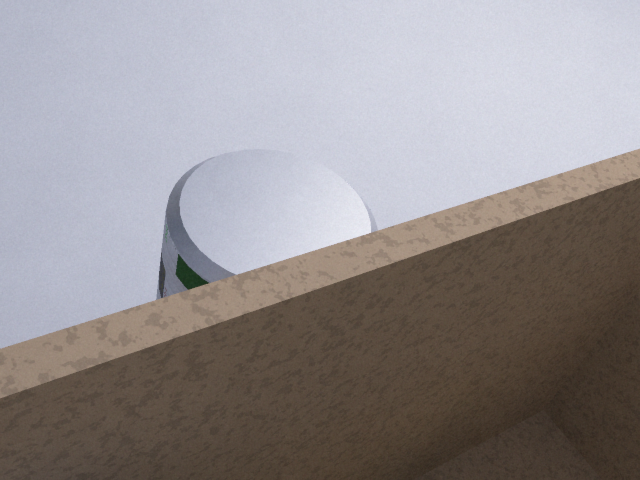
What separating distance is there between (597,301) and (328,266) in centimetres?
15.4

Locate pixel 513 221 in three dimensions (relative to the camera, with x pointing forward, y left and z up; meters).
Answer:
(0.190, -0.048, 0.005)

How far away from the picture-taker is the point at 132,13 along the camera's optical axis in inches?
20.74

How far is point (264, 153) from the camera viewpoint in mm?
282

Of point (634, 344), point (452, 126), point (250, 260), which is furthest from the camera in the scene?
point (452, 126)

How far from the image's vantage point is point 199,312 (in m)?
0.150

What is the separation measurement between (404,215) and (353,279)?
0.281 m

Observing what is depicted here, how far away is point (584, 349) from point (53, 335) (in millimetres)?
245

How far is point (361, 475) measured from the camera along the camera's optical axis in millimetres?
277

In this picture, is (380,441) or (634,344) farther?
(634,344)

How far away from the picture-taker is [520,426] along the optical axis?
35.5cm

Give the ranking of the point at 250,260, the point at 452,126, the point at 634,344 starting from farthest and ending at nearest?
1. the point at 452,126
2. the point at 634,344
3. the point at 250,260

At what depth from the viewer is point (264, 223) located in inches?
10.10

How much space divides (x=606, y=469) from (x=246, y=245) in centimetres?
20.3

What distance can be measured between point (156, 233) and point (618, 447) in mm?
239

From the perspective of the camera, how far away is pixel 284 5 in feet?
1.902

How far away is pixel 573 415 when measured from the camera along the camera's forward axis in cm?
34.9

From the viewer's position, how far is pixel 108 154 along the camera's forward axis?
0.425 metres

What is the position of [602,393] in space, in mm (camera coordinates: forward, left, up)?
(331, -122, -66)

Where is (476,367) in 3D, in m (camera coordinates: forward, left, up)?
(0.259, -0.053, -0.043)

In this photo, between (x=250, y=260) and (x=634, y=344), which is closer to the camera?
(x=250, y=260)

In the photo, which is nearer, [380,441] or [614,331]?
[380,441]

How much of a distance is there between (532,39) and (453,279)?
0.488 meters
